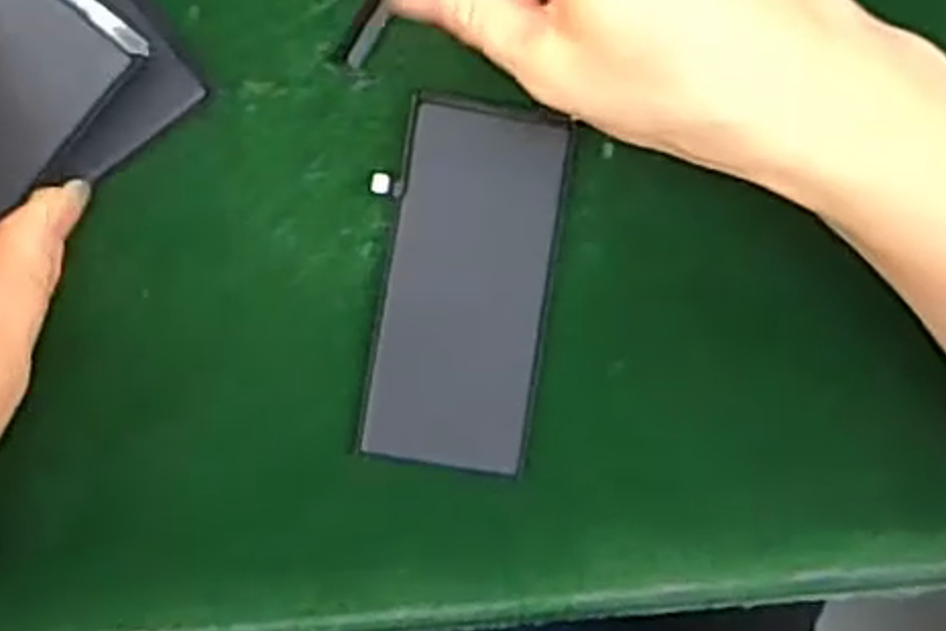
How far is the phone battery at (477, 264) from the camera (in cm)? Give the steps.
Edge pixels: (492, 104), (434, 468)
Actual size ≈ 9.9 cm
Size in pixels = √((492 - 434)² + (468 - 104)²) = 369 px
Focal length ≈ 1240 px
Distance = focal length · actual size / size in pixels = 1240 · 9.9 / 369 = 33.3 cm
